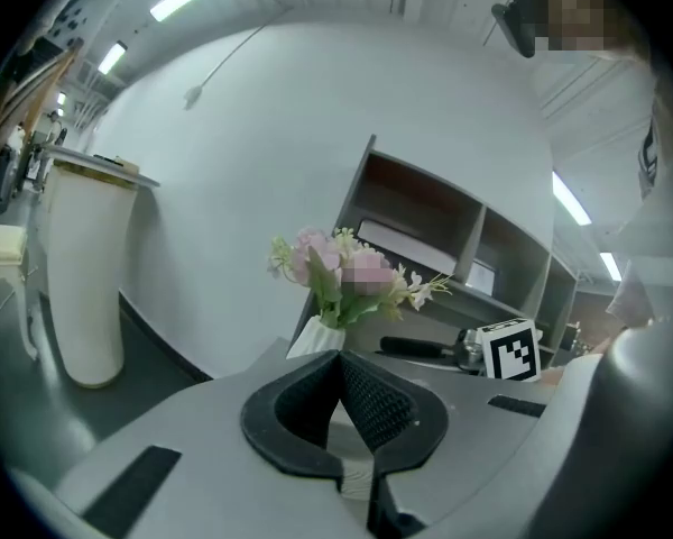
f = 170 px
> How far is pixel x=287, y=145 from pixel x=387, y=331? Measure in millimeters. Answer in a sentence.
Measured point to point, pixel x=287, y=145 and pixel x=387, y=331 are 686mm apart.
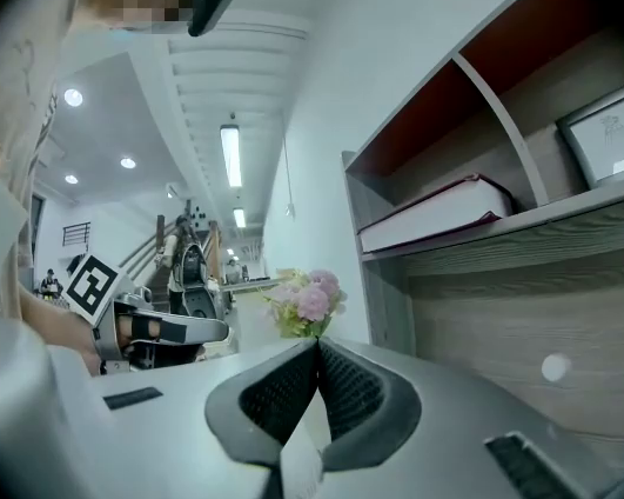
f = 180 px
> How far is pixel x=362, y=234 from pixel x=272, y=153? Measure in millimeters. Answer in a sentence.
Measured point to point, pixel x=362, y=234 and pixel x=272, y=153 are 2534mm apart.
